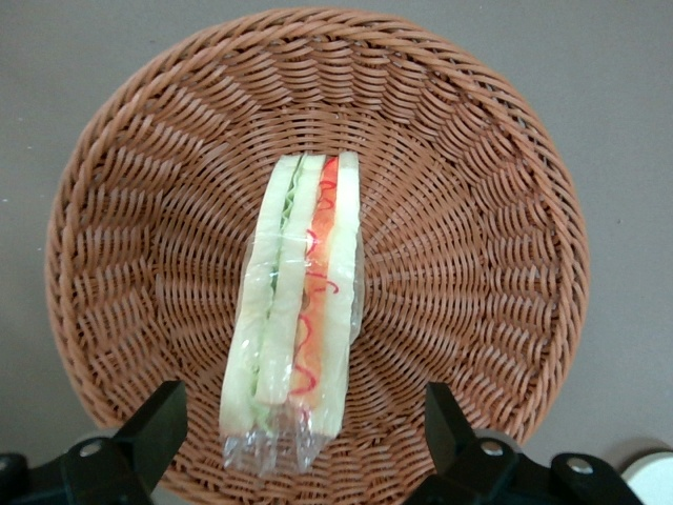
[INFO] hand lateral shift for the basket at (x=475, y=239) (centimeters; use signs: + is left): -9.9
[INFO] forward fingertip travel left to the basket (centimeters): 10.4
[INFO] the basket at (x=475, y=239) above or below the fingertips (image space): above
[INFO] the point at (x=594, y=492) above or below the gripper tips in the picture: below
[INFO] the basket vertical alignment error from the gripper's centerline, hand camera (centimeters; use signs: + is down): -4.8
